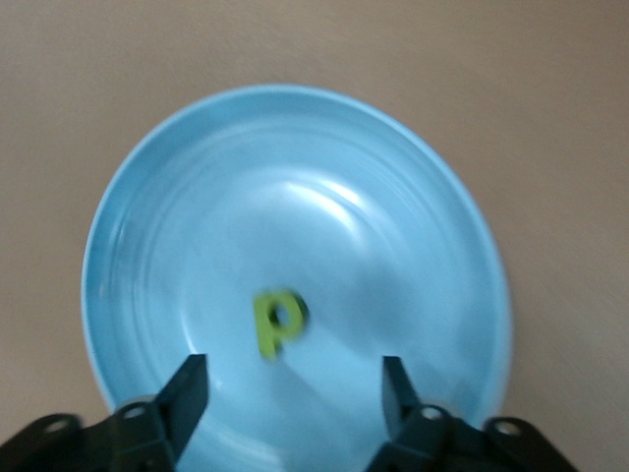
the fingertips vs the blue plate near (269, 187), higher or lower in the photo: lower
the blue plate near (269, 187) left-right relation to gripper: left
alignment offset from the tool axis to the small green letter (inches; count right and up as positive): [-0.4, +0.6]
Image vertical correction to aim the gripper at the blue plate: up
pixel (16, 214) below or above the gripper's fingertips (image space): above
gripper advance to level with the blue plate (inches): 1.2
